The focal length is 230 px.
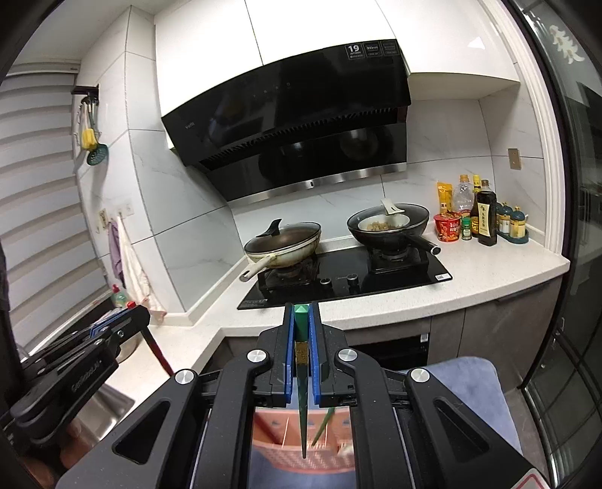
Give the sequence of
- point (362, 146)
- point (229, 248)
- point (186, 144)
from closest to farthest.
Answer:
1. point (186, 144)
2. point (362, 146)
3. point (229, 248)

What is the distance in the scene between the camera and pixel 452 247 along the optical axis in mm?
831

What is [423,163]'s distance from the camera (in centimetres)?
94.8

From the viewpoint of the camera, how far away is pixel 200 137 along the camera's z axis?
2.424 ft

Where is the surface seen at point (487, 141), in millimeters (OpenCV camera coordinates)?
(958, -578, 820)

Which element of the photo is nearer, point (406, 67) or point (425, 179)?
point (406, 67)

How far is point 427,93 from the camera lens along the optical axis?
732mm

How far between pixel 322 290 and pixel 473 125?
1.12 m

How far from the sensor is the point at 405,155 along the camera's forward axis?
2.864 feet

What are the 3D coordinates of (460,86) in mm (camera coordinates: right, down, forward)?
(634, -669, 586)

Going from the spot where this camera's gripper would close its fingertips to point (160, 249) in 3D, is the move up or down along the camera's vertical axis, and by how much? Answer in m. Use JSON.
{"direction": "up", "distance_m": 0.048}

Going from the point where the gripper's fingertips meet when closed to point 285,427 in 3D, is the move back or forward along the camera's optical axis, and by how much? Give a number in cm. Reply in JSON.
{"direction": "forward", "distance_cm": 17.9}

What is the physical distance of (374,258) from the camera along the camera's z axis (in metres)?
0.89

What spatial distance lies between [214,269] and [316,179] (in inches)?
24.00

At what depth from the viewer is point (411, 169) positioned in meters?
0.97

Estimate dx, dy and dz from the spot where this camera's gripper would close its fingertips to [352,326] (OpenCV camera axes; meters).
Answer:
(0.141, 0.172, 0.501)

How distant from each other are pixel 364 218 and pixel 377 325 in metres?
0.47

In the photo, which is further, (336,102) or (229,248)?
(229,248)

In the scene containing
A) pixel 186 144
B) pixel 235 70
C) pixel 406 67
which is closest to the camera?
pixel 406 67

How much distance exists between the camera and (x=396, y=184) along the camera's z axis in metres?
1.01

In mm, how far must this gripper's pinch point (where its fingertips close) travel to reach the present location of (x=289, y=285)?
768

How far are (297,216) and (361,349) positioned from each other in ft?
2.36

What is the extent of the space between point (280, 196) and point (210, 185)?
354mm

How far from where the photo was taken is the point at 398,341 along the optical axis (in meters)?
0.65

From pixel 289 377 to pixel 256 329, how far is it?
67.1cm

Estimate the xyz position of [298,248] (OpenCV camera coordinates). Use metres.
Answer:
(-0.014, -0.017, 0.827)

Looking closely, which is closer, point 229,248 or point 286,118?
point 286,118
